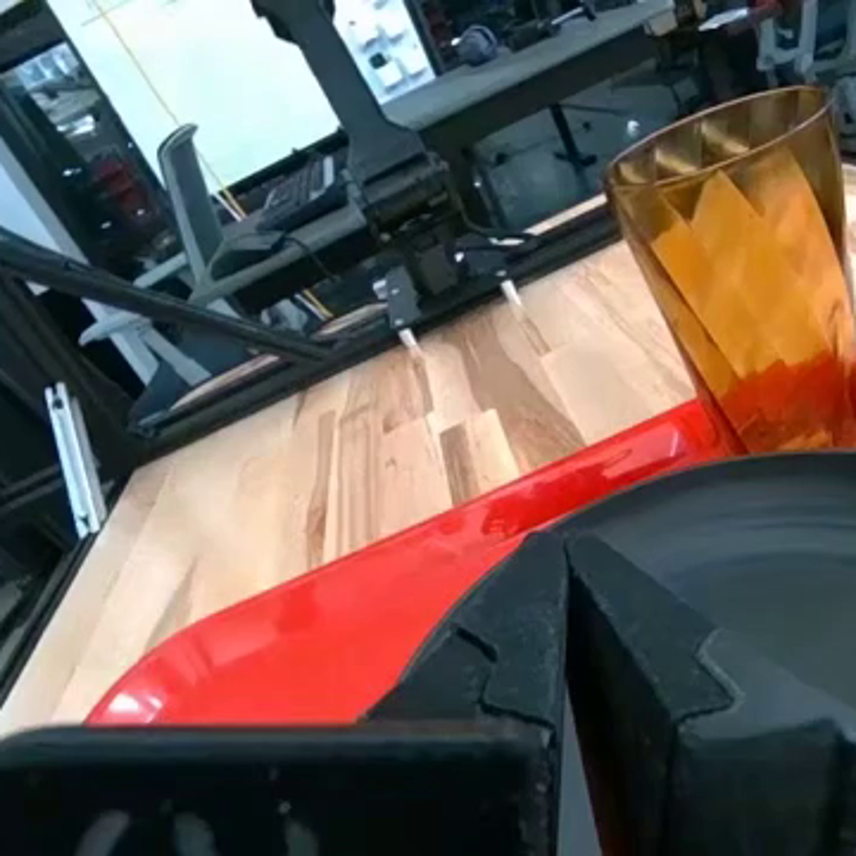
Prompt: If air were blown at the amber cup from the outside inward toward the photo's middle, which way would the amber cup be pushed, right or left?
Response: Left

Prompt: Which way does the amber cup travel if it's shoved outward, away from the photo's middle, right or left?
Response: Right

